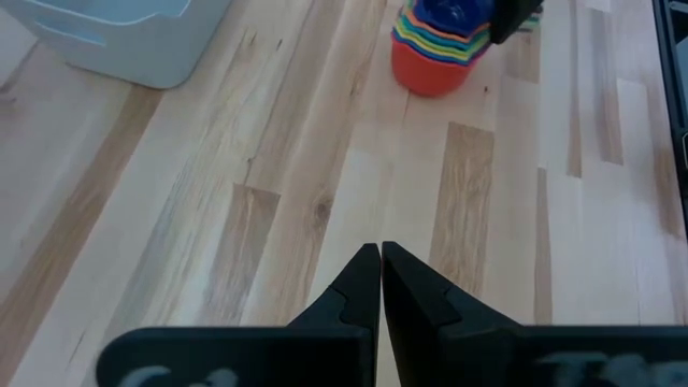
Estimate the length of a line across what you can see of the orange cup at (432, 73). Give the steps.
Actual size ≈ 7.0 cm
Edge pixels: (391, 61), (463, 82)
Size in pixels = √((463 - 391)² + (82 - 61)²) = 75 px
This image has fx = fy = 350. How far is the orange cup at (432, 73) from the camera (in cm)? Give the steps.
Depth = focal length · actual size / size in pixels = 350 · 7.0 / 75 = 32.7 cm
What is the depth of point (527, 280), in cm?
28.3
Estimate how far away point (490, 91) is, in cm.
35.0
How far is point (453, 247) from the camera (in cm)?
28.7
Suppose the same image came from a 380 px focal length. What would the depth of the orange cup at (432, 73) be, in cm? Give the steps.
Depth = focal length · actual size / size in pixels = 380 · 7.0 / 75 = 35.5 cm
